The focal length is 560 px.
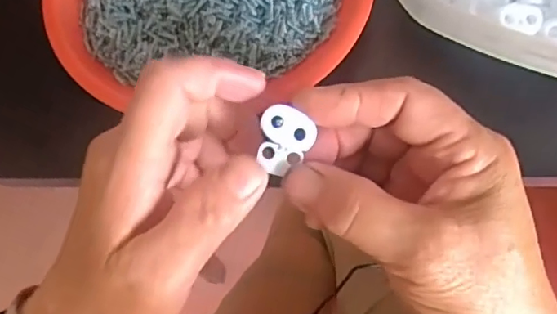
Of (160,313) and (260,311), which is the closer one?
(160,313)

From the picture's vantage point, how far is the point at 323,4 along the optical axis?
0.33 metres

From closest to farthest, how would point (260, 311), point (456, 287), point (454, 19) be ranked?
1. point (456, 287)
2. point (454, 19)
3. point (260, 311)

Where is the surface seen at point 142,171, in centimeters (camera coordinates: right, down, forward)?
(-4.9, 0.5, 20.1)

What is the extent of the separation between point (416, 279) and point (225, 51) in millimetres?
186

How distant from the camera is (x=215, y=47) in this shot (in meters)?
0.33

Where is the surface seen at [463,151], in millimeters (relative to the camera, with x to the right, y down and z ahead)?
(68, -2, 205)

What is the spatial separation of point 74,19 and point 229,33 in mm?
98

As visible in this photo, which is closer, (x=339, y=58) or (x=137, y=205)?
(x=137, y=205)

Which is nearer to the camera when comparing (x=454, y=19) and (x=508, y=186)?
(x=508, y=186)

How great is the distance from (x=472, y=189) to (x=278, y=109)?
79 mm

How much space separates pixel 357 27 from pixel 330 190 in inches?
5.49

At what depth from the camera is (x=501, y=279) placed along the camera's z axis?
194 millimetres

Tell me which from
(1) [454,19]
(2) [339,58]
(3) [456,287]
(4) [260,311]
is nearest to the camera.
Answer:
(3) [456,287]

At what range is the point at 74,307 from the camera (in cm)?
21.1

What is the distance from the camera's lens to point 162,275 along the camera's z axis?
193 millimetres

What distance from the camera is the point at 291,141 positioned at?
221 mm

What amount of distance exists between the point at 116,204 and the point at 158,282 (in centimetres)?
3.1

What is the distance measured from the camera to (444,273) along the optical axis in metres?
0.19

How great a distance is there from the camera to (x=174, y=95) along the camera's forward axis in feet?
0.66

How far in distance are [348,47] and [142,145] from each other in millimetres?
152

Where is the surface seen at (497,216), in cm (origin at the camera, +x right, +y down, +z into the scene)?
(7.8, 2.1, 19.8)

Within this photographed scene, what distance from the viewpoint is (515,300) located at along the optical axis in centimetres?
19.8
